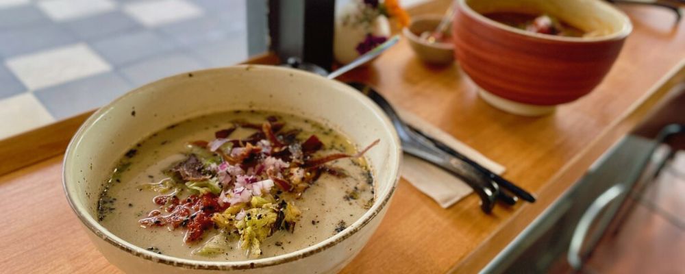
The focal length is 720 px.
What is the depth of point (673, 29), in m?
1.007
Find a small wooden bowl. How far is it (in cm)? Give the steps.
Location: (424, 46)
Edge pixels: (412, 20), (446, 64)
Size in the image = √((446 - 412)² + (64 - 20)²) = 56 px
True size ≈ 6.4 cm
Depth = focal length · true size / size in the image = 720 · 6.4 / 56 = 82.3 cm
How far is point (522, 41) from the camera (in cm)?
67.5
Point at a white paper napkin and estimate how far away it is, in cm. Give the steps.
Location: (436, 175)
Edge pixels: (398, 111), (469, 193)
Size in the image = √((469 - 398)² + (193 - 111)²) = 108 px
True size ≈ 9.8 cm
Depth = focal length · true size / size in the image = 720 · 9.8 / 108 = 65.3 cm
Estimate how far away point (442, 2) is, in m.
0.979
